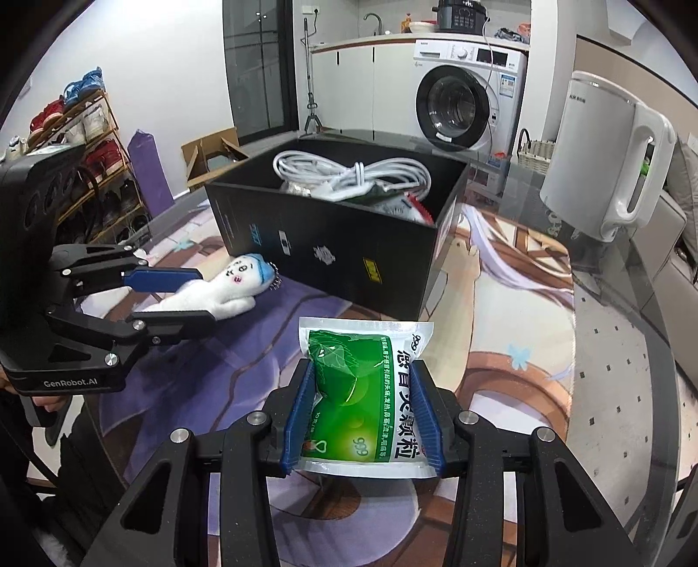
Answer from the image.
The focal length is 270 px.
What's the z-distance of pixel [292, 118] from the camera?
roughly 191.8 centimeters
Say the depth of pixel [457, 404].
roughly 8.6 centimeters
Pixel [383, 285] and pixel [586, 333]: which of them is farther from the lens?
pixel [586, 333]
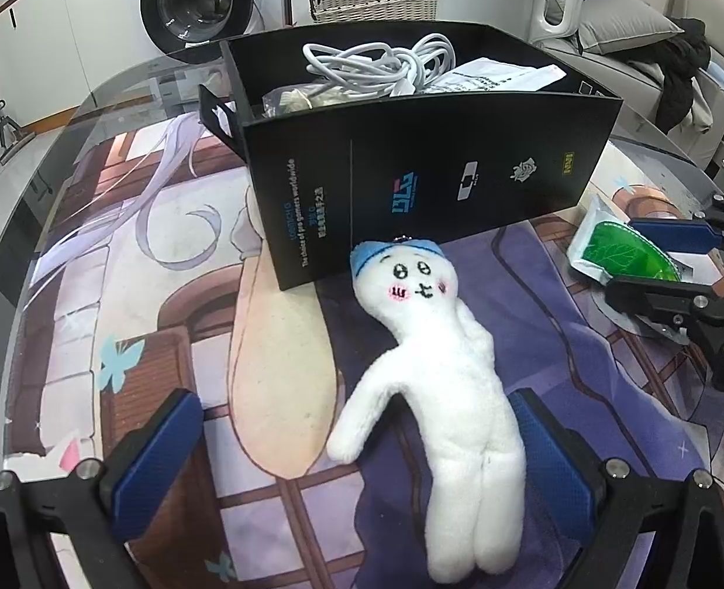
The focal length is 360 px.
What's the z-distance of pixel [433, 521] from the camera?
roughly 8.3 centimeters
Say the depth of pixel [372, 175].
roughly 11.2 centimeters
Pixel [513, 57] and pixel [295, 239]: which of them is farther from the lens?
pixel [513, 57]
